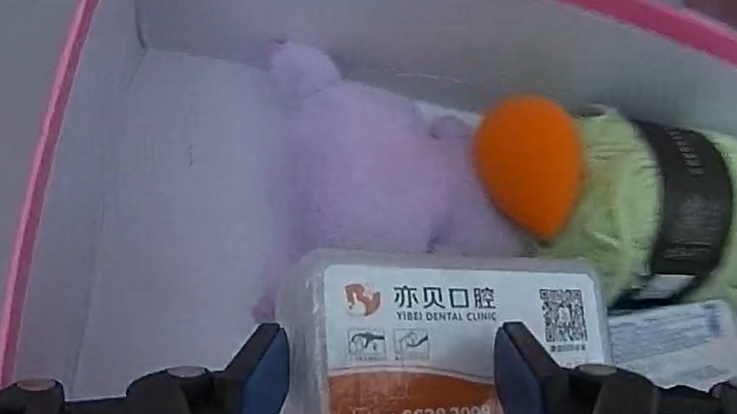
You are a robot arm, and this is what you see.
In the horizontal range covered by the purple plush and the orange egg-shaped sponge, is the purple plush at the left or right end?
Answer:
left
To make the orange egg-shaped sponge bump the purple plush by a sideways shove, should the shove go leftward or rightward, as the camera sees it?
Answer:
leftward
